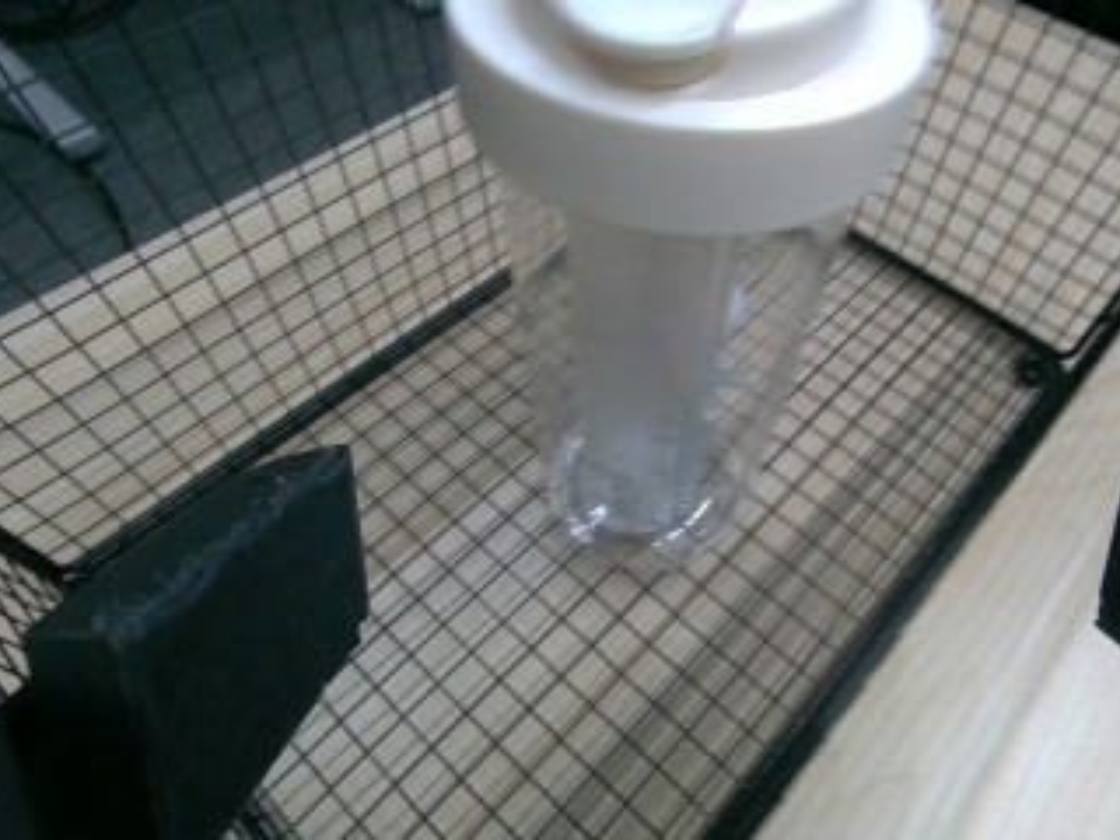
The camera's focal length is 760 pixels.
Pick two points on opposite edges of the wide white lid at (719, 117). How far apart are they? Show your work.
Real span ≈ 7.1 cm
Edge pixels: (467, 117), (908, 117)
Span in the image = 908 − 467 = 441 px
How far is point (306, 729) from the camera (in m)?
0.225
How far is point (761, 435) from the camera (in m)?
0.199
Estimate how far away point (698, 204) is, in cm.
11.6
